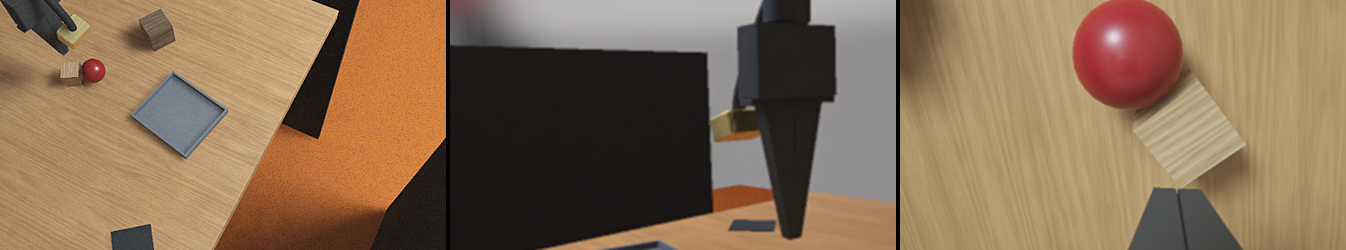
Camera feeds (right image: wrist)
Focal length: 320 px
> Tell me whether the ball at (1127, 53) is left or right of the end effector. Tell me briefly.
Left, I think.
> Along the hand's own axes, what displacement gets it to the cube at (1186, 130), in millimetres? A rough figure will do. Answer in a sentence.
8 millimetres right, 6 millimetres up and 45 millimetres forward to get there.
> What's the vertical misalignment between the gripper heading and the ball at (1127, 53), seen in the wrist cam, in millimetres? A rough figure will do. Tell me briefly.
Move 39 millimetres up.
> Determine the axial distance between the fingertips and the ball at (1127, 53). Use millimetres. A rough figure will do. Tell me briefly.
Approx. 32 millimetres.
